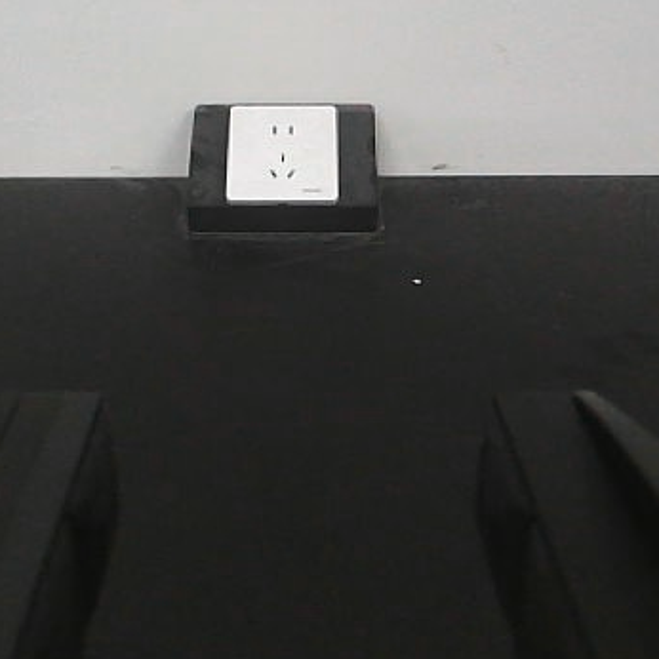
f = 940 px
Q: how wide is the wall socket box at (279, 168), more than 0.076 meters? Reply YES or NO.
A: YES
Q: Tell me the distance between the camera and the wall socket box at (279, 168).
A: 0.726 meters
